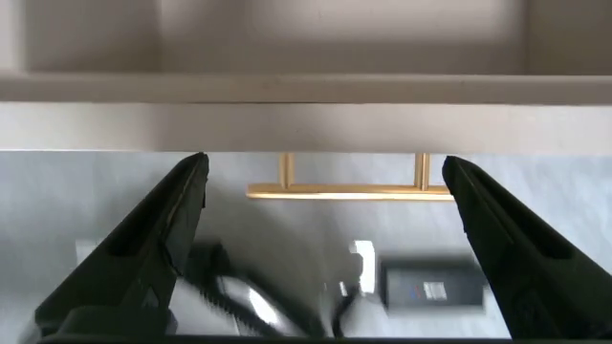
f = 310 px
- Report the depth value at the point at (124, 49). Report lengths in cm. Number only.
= 23.0
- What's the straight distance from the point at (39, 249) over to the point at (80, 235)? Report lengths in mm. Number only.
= 101
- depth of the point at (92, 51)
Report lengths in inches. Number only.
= 7.7
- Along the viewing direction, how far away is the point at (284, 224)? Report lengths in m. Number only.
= 0.645
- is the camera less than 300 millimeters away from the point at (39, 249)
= no
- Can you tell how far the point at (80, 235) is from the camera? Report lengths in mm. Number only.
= 663
